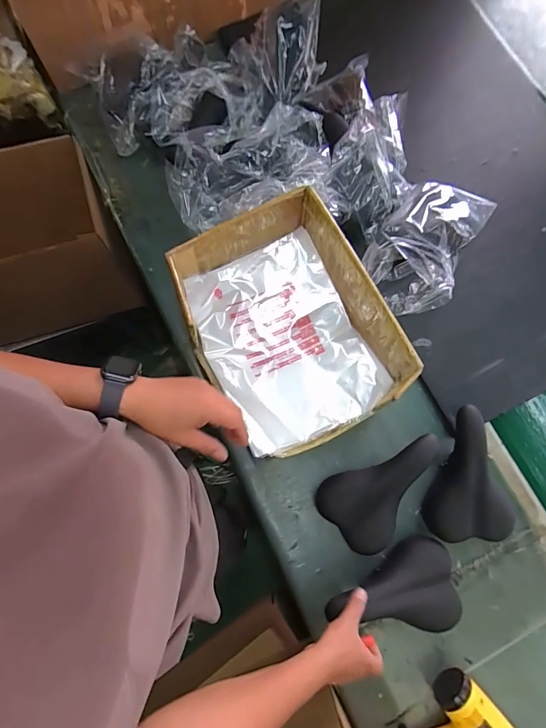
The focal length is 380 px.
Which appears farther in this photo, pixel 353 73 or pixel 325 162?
pixel 353 73

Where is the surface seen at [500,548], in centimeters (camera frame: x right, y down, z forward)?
(45.6, 37.1, 74.8)

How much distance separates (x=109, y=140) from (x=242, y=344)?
2.124 feet

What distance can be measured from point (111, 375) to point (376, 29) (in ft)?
4.11

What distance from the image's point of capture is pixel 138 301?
1138mm

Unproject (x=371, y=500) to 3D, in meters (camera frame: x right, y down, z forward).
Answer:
(0.189, 0.264, 0.723)

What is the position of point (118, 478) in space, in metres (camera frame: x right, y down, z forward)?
(-0.146, 0.108, 0.356)

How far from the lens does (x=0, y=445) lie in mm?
237

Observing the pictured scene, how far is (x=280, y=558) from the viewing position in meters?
0.75

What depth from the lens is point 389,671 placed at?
0.69 m

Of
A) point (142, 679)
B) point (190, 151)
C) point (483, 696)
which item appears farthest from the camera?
point (190, 151)

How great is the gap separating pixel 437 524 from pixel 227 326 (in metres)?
0.58

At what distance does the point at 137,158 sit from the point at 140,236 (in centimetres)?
21.3

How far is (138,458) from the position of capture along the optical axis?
41.6cm

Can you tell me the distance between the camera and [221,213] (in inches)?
33.29

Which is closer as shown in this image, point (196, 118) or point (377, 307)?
point (377, 307)

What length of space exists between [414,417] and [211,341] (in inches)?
18.14

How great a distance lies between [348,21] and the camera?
110.1 centimetres

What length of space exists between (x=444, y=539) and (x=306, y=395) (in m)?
0.39

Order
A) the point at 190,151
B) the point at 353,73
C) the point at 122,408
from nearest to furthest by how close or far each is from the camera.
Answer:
1. the point at 122,408
2. the point at 190,151
3. the point at 353,73

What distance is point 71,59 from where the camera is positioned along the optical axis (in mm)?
1011

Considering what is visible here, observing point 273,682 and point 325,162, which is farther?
point 325,162

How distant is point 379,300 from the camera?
25.72 inches
